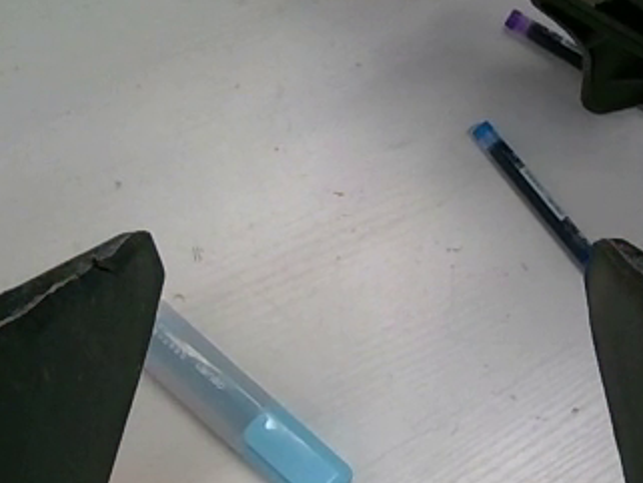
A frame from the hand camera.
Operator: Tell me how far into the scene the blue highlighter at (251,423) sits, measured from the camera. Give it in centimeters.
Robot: 31.4 cm
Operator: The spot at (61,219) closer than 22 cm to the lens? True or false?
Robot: false
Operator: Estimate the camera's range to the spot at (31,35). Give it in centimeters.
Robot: 35.5 cm
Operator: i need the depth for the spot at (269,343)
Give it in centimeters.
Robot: 33.5 cm
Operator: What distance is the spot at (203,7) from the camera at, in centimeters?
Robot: 36.6 cm
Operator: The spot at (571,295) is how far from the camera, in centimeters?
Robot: 35.0 cm
